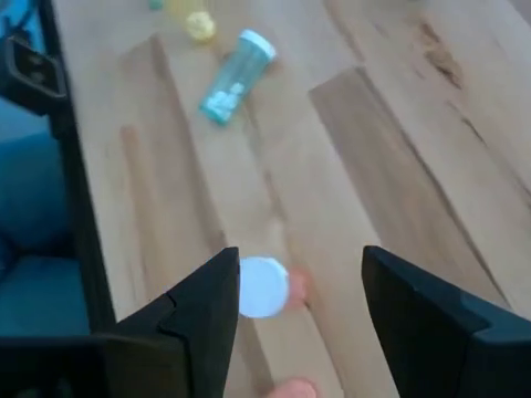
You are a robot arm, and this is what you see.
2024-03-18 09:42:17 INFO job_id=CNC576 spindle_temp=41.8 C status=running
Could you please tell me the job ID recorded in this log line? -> The job ID is CNC576.
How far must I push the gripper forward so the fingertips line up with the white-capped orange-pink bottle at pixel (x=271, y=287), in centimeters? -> 3.4 centimeters.
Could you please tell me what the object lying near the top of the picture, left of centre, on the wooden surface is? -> It is a teal, see-through bottle with a white cap.
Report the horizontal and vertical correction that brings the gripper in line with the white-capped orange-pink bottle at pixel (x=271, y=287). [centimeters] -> Left by 1.1 centimeters, down by 3.3 centimeters.
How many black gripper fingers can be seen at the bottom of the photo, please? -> Two gripper fingers.
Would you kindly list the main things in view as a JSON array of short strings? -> ["wooden table", "teal bottle with white cap", "white-capped orange-pink bottle", "yellow object", "pink object", "black gripper fingers", "blue fabric"]
